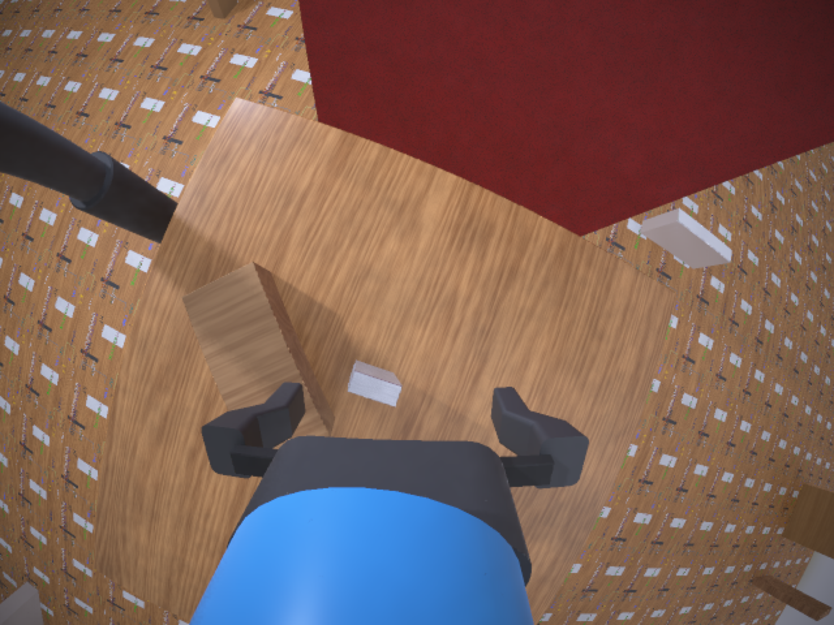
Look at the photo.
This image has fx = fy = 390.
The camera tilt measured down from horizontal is 82°.
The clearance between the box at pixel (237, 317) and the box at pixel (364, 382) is 0.04 m.
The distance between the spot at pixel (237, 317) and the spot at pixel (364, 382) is 0.14 m.
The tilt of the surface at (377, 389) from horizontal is 0°.
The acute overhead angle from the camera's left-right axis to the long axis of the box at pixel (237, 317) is 66°.
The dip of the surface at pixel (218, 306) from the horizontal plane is 0°.
